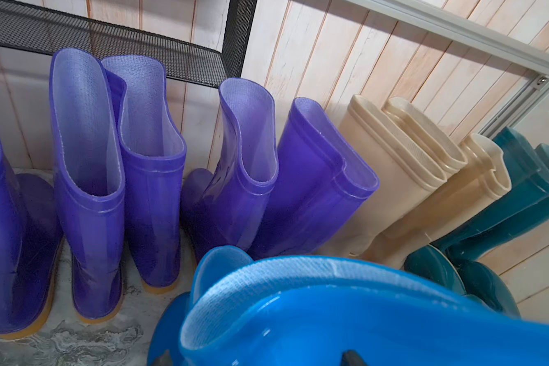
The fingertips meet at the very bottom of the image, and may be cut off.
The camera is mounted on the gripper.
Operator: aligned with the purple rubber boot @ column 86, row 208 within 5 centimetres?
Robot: No
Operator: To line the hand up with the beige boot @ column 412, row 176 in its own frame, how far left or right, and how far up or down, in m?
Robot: Move 0.186 metres right and 0.030 metres down.
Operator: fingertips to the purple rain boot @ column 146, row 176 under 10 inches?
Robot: Yes
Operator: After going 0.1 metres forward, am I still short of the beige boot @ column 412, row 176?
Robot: Yes
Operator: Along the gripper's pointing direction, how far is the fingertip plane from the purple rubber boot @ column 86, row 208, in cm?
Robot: Roughly 9.8 centimetres ahead of the tips.
